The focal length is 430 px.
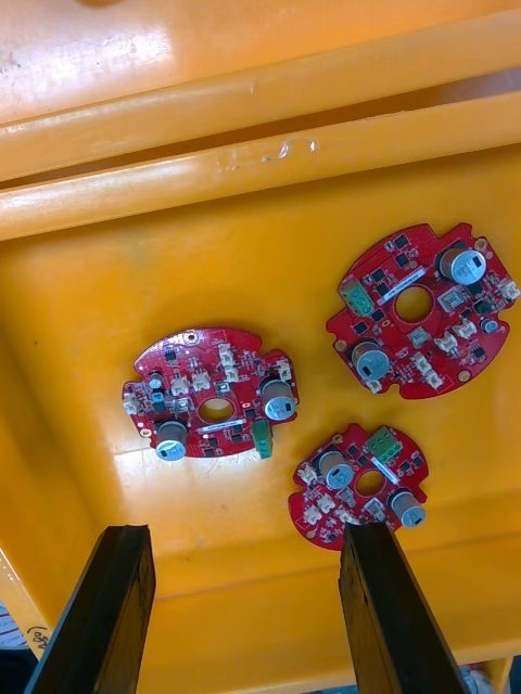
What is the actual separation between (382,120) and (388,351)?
12.3 cm

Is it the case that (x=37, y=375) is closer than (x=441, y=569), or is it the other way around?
(x=37, y=375)

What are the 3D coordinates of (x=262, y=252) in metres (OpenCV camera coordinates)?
(0.006, -0.041, 0.208)

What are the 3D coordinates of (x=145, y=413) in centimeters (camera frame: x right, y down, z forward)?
(-5.6, 4.2, 23.1)

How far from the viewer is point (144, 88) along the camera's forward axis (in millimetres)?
178

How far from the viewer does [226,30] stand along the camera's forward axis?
171 mm

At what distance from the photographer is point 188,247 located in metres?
0.205

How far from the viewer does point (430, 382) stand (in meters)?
0.220

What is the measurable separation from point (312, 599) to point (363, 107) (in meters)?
0.296

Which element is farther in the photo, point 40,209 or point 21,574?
point 21,574

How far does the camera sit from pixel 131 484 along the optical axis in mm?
262

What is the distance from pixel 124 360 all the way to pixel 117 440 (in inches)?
2.10

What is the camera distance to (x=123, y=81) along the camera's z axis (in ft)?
0.578

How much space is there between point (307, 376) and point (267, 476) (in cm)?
7.3

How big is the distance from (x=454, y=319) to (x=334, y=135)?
128 millimetres

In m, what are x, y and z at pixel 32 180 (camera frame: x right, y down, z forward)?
(-0.068, -0.049, 0.132)

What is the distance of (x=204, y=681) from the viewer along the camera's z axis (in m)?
0.257

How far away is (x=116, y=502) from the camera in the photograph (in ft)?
0.877

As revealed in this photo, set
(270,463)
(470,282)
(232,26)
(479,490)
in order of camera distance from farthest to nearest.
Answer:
(479,490) > (270,463) > (470,282) > (232,26)

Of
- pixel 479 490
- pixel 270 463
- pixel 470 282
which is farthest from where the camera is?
pixel 479 490

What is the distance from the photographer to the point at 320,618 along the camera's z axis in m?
0.276

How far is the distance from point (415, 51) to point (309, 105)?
0.033 meters
